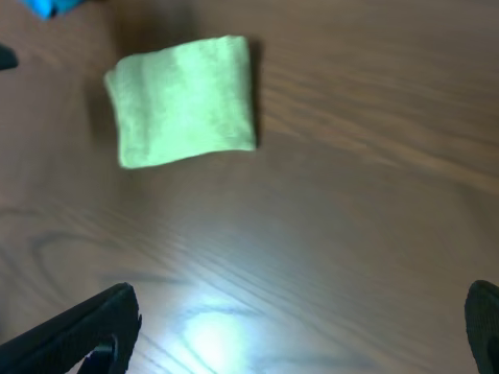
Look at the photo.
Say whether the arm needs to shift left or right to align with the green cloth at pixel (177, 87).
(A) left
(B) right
A
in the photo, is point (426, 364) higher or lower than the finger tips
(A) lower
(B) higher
A
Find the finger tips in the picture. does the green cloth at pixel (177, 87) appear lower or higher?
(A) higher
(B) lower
A
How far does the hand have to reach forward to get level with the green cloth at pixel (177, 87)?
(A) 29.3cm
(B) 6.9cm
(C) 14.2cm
A
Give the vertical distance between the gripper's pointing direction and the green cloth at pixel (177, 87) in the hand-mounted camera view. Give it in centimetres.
up: 1.7cm
